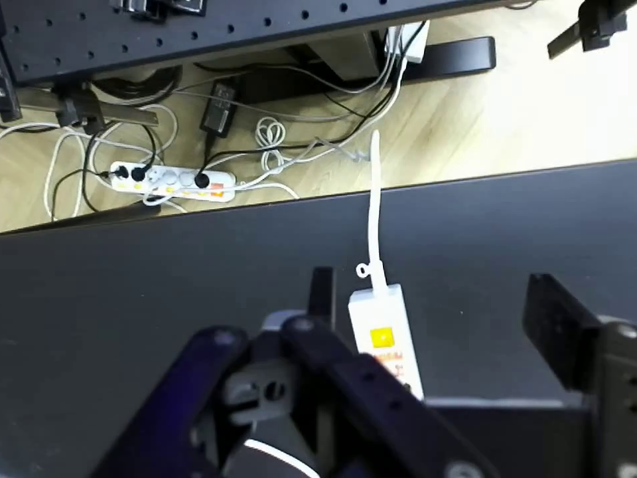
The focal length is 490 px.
Looking through the camera, the spot at pixel 214,155 is about 1159 millimeters away.
Seen from the camera, of the spot at pixel 259,61 and the spot at pixel 81,83 the further one is the spot at pixel 259,61.
In this image, the depth of the spot at pixel 328,137 is roughly 1206 millimeters.
The depth of the spot at pixel 100,40 is 409 millimeters.
Relative to the camera, the spot at pixel 353,103 sits at a depth of 1174 millimeters.
